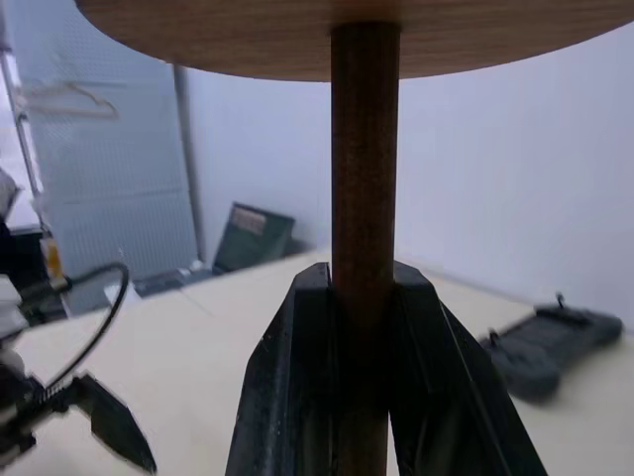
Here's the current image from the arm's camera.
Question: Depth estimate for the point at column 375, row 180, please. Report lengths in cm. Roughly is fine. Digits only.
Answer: 7

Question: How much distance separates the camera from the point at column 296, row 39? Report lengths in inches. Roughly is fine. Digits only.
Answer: 3

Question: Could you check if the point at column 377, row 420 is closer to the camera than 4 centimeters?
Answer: No

